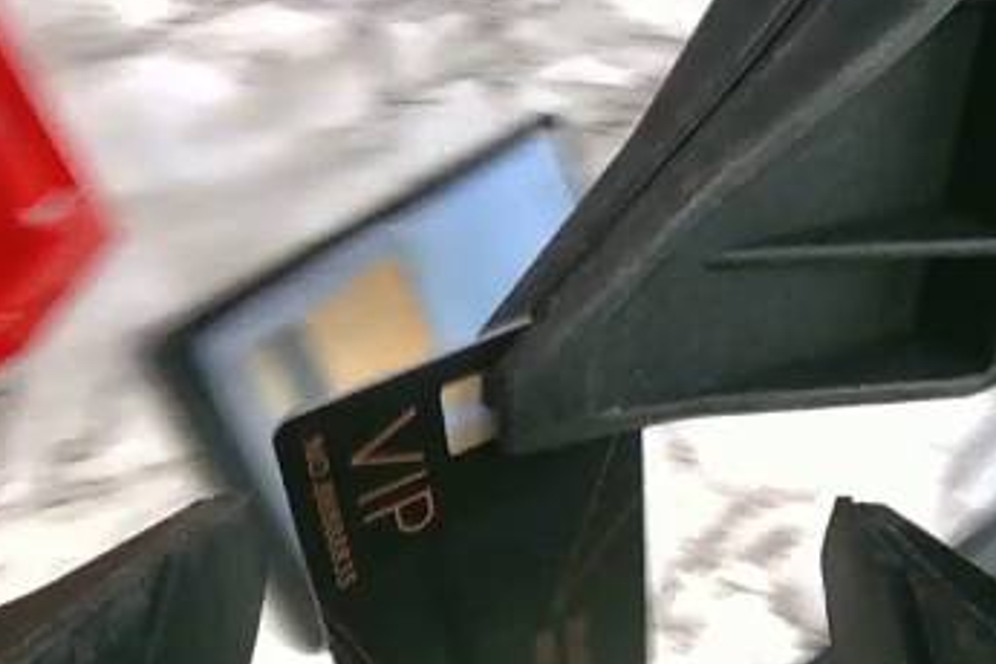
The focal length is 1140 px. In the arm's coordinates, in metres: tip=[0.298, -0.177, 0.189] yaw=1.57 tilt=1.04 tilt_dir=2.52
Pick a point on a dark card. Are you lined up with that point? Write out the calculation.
Dark card: at (477, 573)
Where the gripper would land if it went straight down: (477, 511)
Gap right in the image ≈ 0.003 m
Gap up in the image ≈ -0.010 m
Image right, in the arm's axes = (cos(yaw), sin(yaw)) = (cos(1.57), sin(1.57)) = (0.001, 1.000)
Image up, in the arm's axes = (-sin(yaw), cos(yaw)) = (-1.000, 0.001)
Move = gap right * image right + gap up * image up = 0.003 * (0.001, 1.000) + (-0.010) * (-1.000, 0.001) = (0.010, 0.003) m
New position = tip + move = (0.298, -0.177) + (0.010, 0.003) = (0.308, -0.174) m
Distance to move = sqrt(0.010^2 + 0.003^2) = 0.010 m
Lined up (within 0.02 m)? 0.010 < 0.02, so yes
